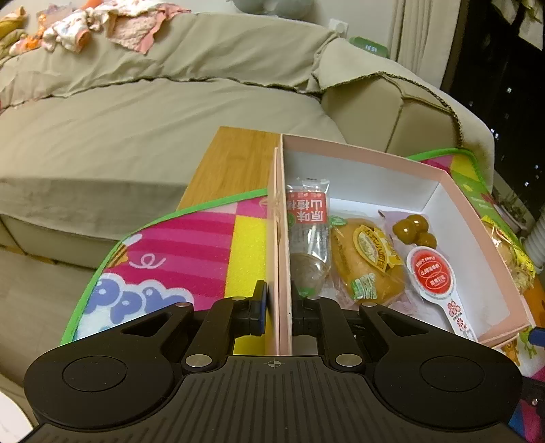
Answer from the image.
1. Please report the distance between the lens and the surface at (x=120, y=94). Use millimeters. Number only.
608
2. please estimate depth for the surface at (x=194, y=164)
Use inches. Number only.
16.5
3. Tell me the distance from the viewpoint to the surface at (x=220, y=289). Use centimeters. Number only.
17.0
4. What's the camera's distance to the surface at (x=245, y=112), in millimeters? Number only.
570
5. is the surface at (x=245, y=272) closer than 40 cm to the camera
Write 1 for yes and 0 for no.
1
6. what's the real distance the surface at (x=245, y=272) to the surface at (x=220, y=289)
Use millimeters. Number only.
24
